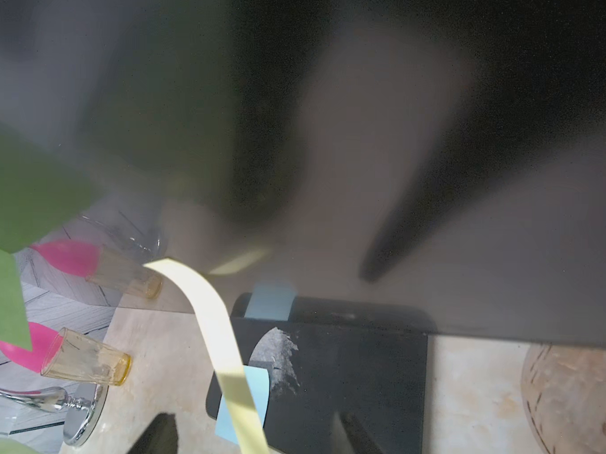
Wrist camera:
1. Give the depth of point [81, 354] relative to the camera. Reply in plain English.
Around 46.1 cm.
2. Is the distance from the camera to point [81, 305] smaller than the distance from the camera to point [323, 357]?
no
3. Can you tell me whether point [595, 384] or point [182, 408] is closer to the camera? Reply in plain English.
Point [595, 384], by the look of it.
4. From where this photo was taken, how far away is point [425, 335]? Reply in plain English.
I'd say 23.2 cm.
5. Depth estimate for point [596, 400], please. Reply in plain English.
Point [596, 400] sits about 17.9 cm away.
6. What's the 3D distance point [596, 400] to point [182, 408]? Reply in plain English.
Somewhere around 40.1 cm.
